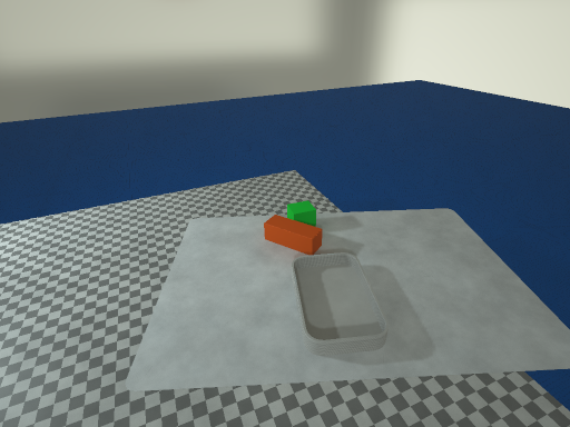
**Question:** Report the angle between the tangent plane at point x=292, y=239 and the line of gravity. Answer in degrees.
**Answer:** 1

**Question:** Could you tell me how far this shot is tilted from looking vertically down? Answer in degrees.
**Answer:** 59

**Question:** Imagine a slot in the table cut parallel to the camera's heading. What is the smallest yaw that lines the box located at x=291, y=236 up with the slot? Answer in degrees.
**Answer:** 57

